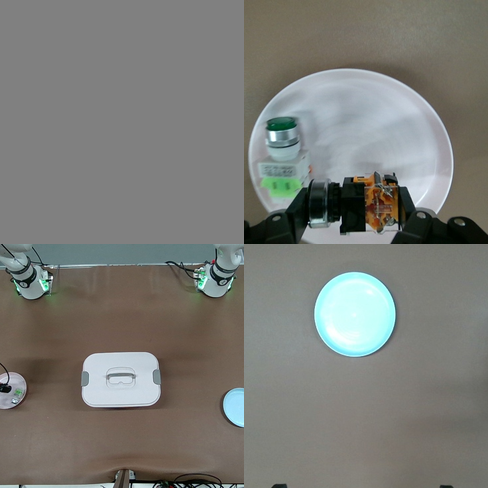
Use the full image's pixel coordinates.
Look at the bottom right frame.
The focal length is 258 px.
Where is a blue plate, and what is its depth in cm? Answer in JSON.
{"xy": [355, 314], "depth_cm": 59.4}
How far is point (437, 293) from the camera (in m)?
0.587
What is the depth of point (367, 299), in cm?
58.7
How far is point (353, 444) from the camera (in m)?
0.658
